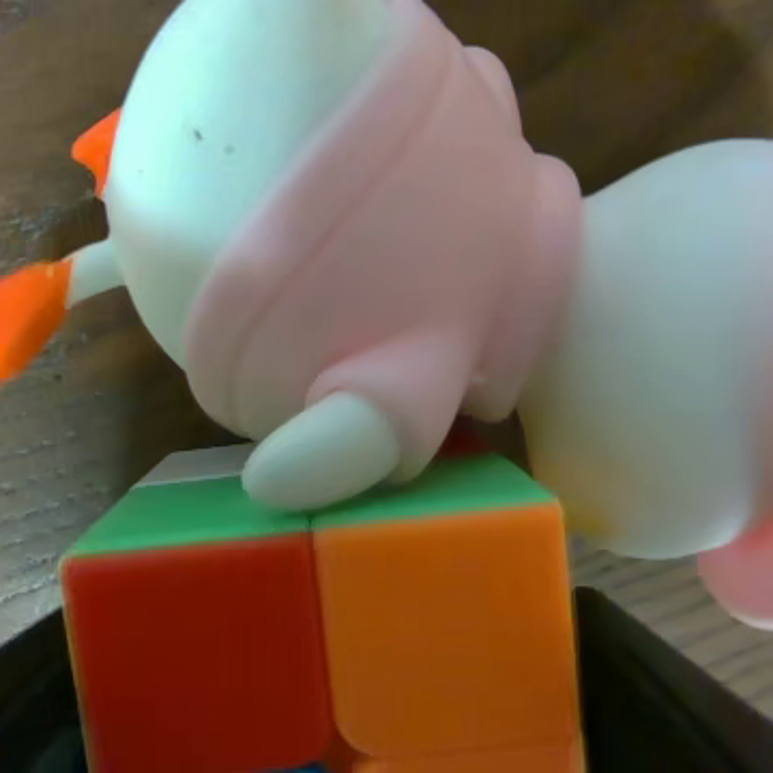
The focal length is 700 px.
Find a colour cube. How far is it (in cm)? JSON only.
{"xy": [344, 640], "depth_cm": 6.5}
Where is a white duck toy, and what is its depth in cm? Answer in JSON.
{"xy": [754, 346], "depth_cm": 7.0}
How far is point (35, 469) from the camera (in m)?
0.12
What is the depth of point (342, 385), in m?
0.07
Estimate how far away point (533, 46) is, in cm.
11.2
